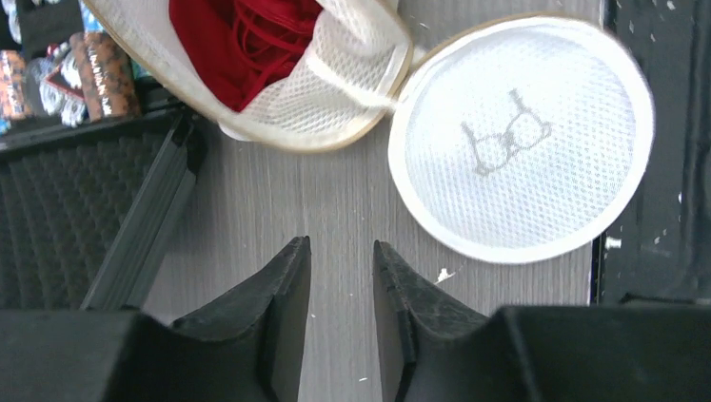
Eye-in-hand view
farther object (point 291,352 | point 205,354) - Point 291,352.
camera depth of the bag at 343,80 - 28 centimeters.
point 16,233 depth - 39 centimeters.
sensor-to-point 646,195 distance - 26 centimeters.
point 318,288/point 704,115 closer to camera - Point 704,115.
